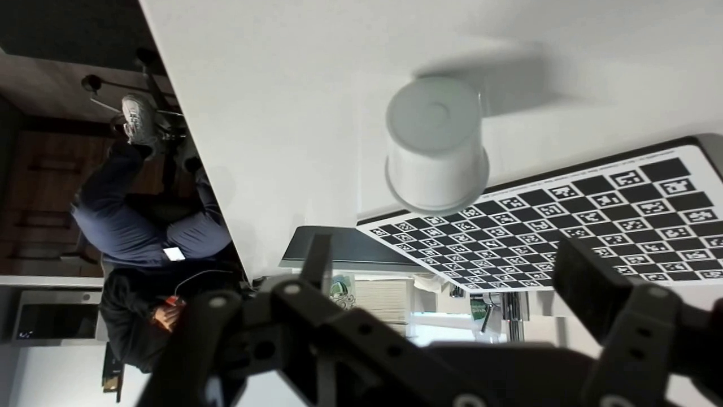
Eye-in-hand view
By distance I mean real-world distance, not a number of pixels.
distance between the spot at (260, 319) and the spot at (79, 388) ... 9 feet
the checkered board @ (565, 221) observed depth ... 1 foot
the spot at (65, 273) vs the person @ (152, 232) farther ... The spot at (65, 273)
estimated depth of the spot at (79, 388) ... 8 feet
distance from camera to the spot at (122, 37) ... 5 feet
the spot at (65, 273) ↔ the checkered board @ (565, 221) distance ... 8 feet
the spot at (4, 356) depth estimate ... 7 feet
